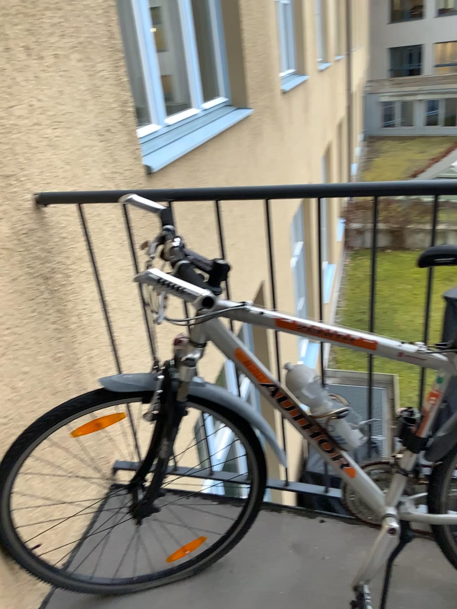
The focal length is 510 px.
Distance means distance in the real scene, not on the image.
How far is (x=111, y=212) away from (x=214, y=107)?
175 centimetres

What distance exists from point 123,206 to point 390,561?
43.3 inches

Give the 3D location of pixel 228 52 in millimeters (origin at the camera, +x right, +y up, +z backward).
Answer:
(7, 1688, -3473)

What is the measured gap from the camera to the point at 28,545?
1.31 m

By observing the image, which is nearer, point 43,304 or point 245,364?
point 245,364

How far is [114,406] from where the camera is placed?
1.61 meters

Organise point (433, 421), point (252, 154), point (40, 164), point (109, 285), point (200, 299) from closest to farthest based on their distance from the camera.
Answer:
point (200, 299) → point (433, 421) → point (40, 164) → point (109, 285) → point (252, 154)

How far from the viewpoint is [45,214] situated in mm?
1382

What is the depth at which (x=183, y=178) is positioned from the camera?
101 inches

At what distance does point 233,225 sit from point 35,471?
7.82 feet

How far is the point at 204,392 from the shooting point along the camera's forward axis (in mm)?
1163

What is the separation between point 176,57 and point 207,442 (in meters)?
2.23

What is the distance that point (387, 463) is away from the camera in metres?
1.23

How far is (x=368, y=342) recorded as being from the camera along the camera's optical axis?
1104 mm

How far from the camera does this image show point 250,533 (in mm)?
1505

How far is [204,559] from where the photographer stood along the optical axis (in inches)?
57.2

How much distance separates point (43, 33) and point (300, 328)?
1.05 metres

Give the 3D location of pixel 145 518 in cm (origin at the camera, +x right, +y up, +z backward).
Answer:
(-26, -69, -158)

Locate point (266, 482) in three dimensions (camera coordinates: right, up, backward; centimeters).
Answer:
(11, -51, -139)

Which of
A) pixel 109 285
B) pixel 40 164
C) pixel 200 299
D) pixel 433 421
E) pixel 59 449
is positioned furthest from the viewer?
pixel 109 285

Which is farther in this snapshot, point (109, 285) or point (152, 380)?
point (109, 285)

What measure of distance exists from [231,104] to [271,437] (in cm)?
282

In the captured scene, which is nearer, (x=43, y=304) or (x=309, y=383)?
(x=309, y=383)
